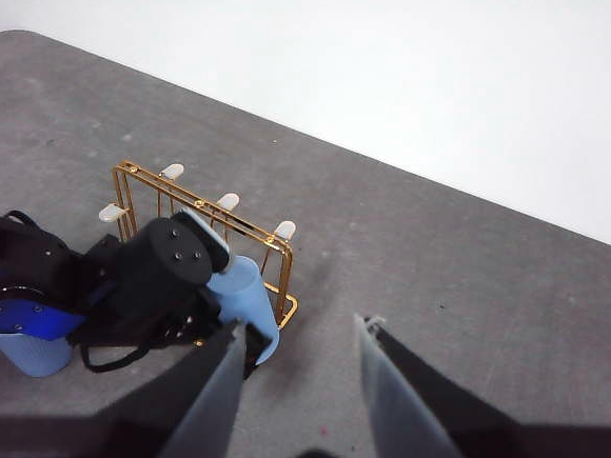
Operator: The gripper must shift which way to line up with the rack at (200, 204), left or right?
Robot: That's left.
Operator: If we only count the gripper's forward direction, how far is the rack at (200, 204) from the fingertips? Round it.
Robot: About 14 in.
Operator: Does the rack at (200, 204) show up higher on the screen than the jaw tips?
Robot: Yes.
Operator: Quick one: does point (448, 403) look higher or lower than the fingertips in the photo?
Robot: In the photo, point (448, 403) appears lower than the fingertips.
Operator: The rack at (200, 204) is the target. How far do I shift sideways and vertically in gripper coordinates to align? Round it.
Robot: Shift 4 in to the left and 3 in down.
